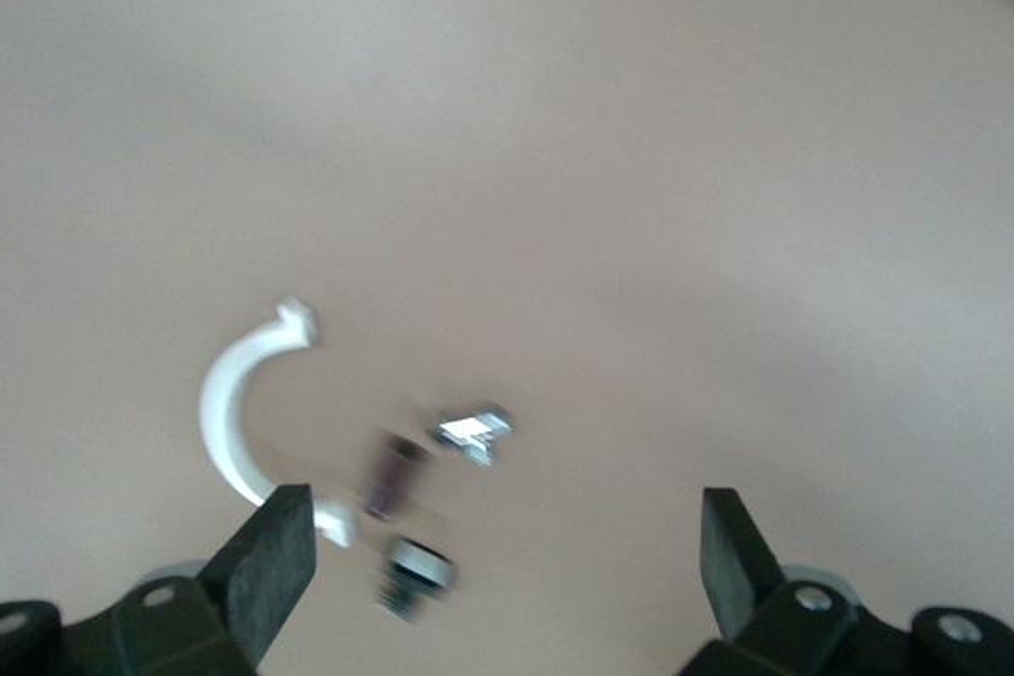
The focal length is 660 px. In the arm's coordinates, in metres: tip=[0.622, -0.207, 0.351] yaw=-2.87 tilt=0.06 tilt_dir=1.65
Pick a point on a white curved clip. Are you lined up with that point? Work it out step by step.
White curved clip: pixel (219, 405)
Spot straight below the gripper: (541, 289)
Offset right in the image ~ -0.262 m
Offset up in the image ~ -0.091 m
Image right, in the arm's axes = (cos(yaw), sin(yaw)) = (cos(-2.87), sin(-2.87)) = (-0.963, -0.268)
Image up, in the arm's axes = (-sin(yaw), cos(yaw)) = (0.268, -0.963)
Move = offset right * image right + offset up * image up = -0.262 * (-0.963, -0.268) + (-0.091) * (0.268, -0.963) = (0.228, 0.158) m
Goal = tip + move = (0.622, -0.207) + (0.228, 0.158) = (0.850, -0.049) m
Distance to move = sqrt(0.228**2 + 0.158**2) = 0.277 m
Lined up (within 0.02 m)? 0.277 >= 0.02, so no
